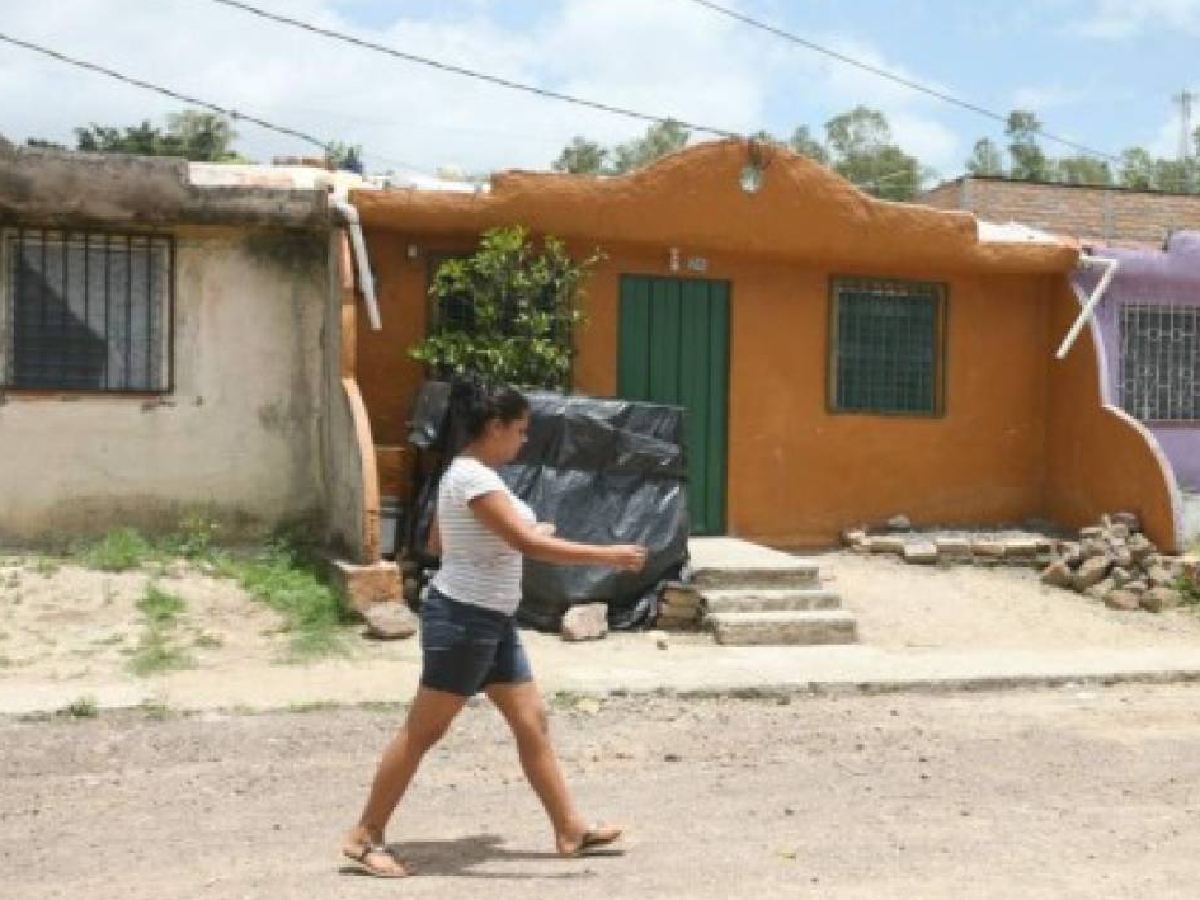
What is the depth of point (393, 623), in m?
9.211
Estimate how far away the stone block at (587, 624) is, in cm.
951.6
